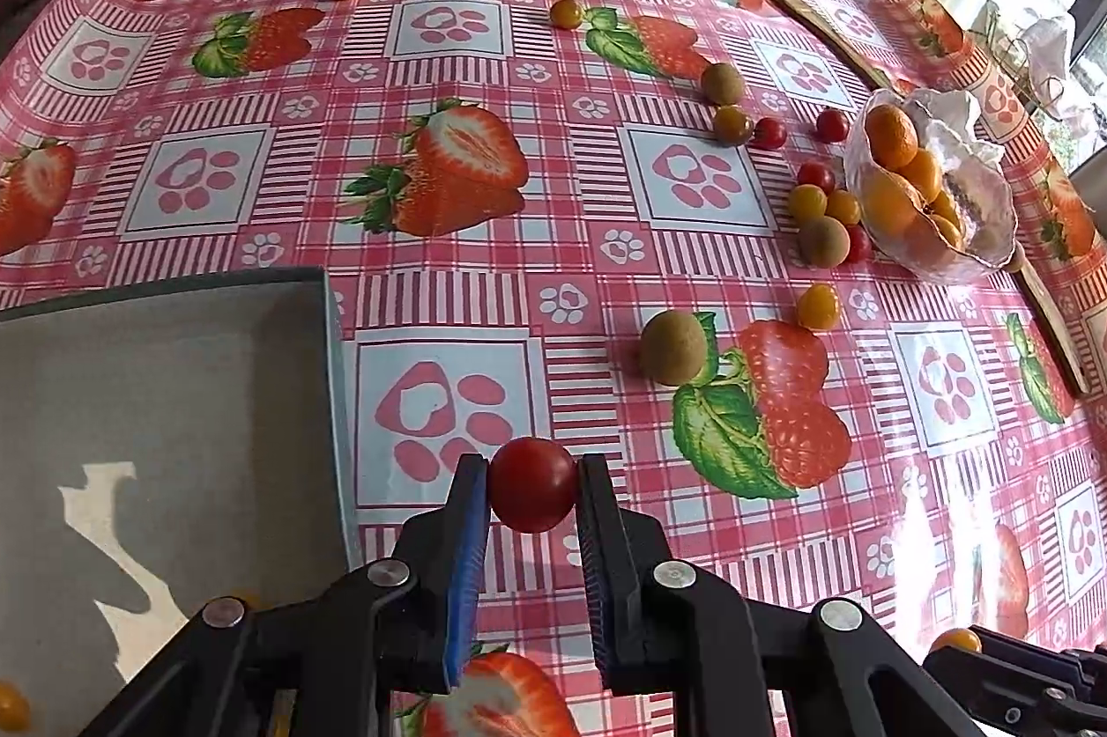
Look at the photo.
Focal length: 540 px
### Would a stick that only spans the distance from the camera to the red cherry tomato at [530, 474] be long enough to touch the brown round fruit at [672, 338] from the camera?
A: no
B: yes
A: no

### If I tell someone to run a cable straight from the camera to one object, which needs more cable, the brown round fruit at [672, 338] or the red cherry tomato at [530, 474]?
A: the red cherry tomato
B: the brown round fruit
B: the brown round fruit

